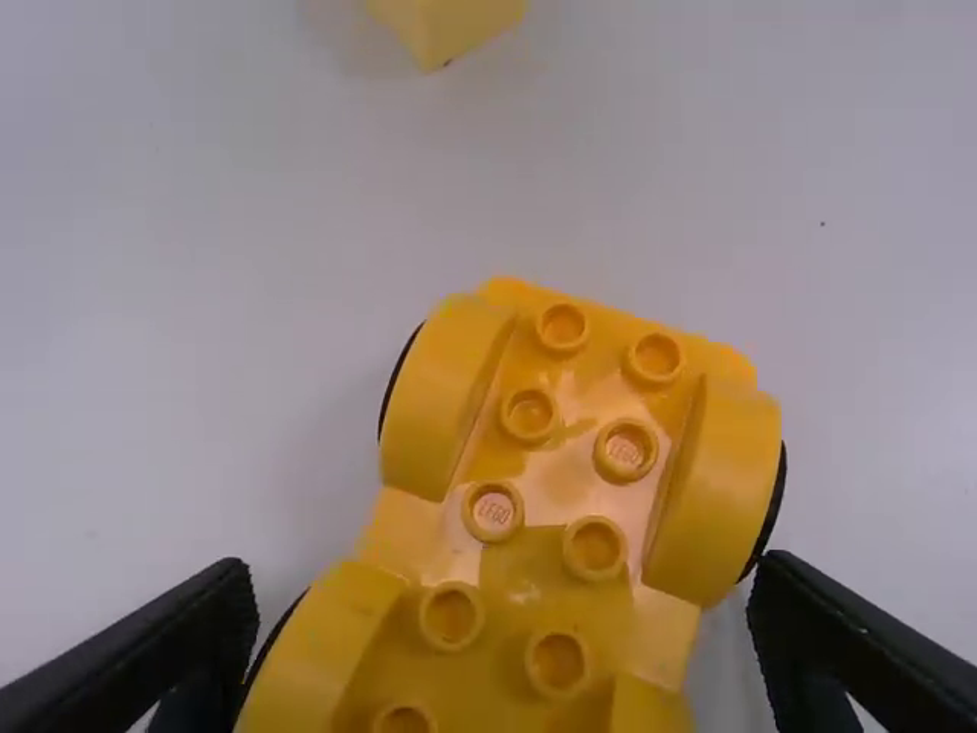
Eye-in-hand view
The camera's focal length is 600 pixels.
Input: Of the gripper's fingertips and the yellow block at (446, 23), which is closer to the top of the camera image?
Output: the yellow block at (446, 23)
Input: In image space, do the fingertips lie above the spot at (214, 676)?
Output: yes
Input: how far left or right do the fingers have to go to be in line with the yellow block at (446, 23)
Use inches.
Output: 0.5 in to the left
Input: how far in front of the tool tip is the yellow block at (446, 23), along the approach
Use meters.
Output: 0.097 m
